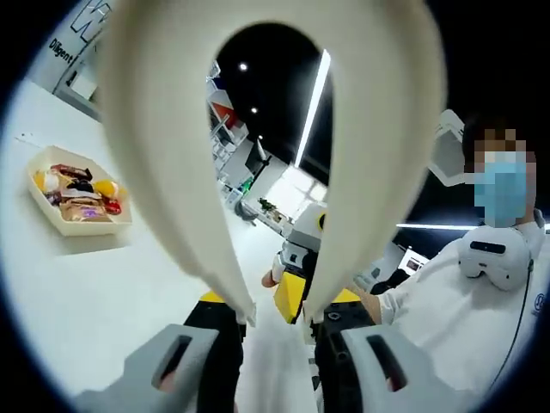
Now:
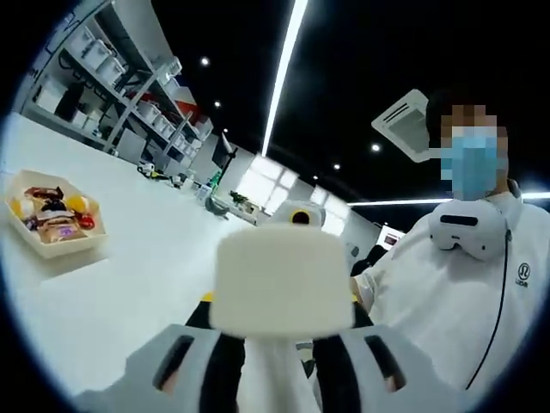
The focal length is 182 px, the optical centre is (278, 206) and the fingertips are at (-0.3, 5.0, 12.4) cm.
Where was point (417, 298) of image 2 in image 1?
[437, 324]
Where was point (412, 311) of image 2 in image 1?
[430, 338]
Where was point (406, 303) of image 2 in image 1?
[426, 328]
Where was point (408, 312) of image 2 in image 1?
[427, 338]
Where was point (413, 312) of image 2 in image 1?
[432, 339]
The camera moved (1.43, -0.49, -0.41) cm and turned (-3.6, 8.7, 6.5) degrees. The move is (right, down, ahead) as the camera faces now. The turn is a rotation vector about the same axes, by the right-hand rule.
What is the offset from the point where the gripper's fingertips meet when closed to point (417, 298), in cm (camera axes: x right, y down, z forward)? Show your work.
Same point in image 1: (437, 324)
Lens distortion: too large to triangulate
Depth ≈ 20.6 cm
Right of the camera ≈ 22.9 cm
Down from the camera ≈ 15.2 cm
Offset = (right, down, depth) − fingertips = (22.9, 15.2, 20.6) − (-0.3, 5.0, 12.4) = (23.2, 10.2, 8.2) cm
Between the fingers? no
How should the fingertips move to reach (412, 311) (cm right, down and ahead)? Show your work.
Same point in image 1: (430, 338)
Lens distortion: too large to triangulate
Depth ≈ 19.6 cm
Right of the camera ≈ 21.5 cm
Down from the camera ≈ 17.1 cm
Offset = (right, down, depth) − fingertips = (21.5, 17.1, 19.6) − (-0.3, 5.0, 12.4) = (21.8, 12.1, 7.2) cm
Between the fingers? no
